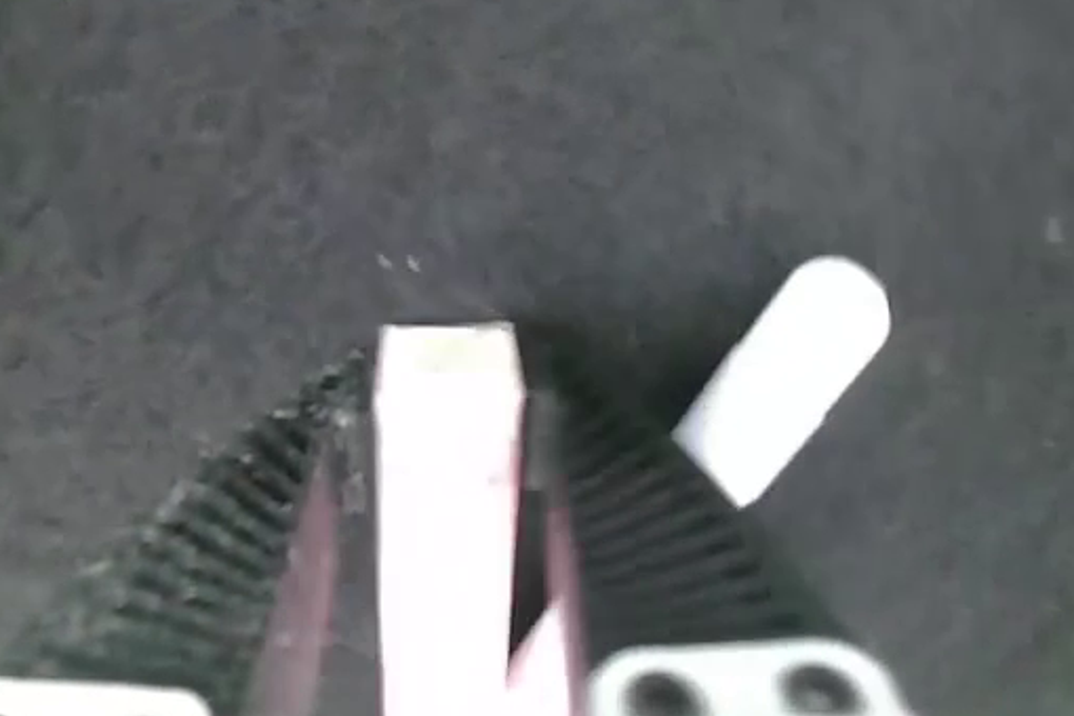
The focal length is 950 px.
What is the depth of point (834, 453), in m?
0.127
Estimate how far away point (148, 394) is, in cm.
12.5
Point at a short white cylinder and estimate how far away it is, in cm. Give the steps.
Pixel: (786, 373)
Endpoints: (741, 339), (830, 409)
Size in pixels = sqrt((830 - 741)^2 + (409 - 339)^2) = 113 px
Physical size ≈ 1.4 cm
Distance from the camera = focal length * physical size / size in pixels = 950 * 1.4 / 113 = 11.8 cm
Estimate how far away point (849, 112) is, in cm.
10.7
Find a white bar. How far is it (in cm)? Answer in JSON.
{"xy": [447, 544], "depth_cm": 12.3}
